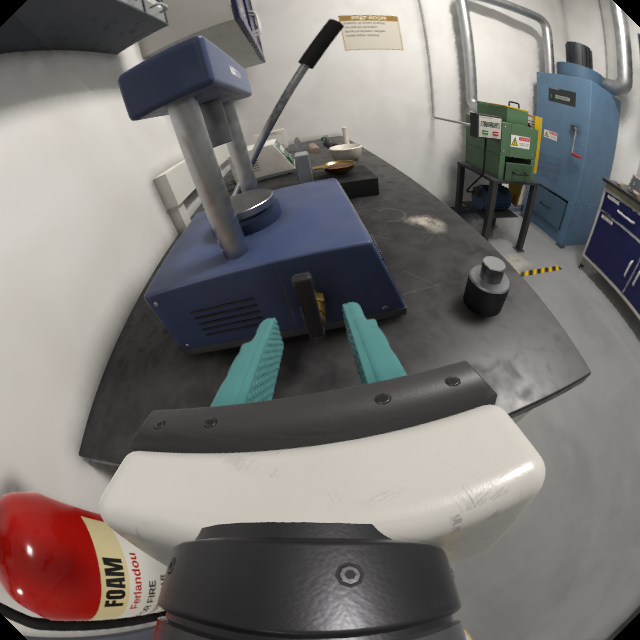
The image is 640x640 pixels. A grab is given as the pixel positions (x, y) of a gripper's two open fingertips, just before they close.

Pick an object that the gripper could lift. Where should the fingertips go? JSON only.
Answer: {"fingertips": [[461, 273], [515, 294]]}

